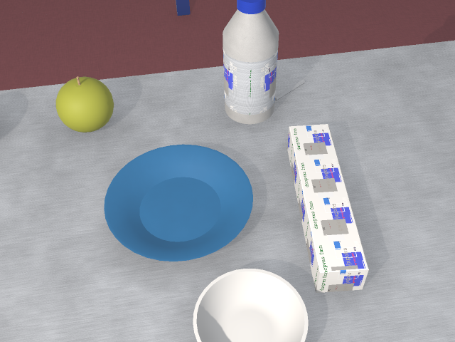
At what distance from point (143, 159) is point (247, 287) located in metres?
0.19

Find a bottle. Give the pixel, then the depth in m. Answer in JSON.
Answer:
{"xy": [250, 63], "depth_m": 0.579}

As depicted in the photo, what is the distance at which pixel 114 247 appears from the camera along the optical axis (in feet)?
1.75

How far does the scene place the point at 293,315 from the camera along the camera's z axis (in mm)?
466

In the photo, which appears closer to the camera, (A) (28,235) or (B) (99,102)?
(A) (28,235)

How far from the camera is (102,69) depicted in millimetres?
2065

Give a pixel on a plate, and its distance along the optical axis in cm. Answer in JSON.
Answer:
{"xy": [178, 202], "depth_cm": 56.4}

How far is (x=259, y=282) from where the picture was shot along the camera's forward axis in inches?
19.08

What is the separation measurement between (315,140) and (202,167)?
12.3cm

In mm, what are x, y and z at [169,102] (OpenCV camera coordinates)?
(-72, -85, 674)

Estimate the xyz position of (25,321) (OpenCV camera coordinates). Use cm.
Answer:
(-17.9, 13.3, 48.3)

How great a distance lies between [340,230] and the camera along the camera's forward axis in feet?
1.64

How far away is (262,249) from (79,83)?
0.897ft

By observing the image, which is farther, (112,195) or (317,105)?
(317,105)

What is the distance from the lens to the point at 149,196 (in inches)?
22.46

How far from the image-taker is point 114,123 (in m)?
0.65

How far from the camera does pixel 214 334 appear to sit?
46.4cm

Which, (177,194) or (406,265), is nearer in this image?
(406,265)

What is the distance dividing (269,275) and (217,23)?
1.91 m
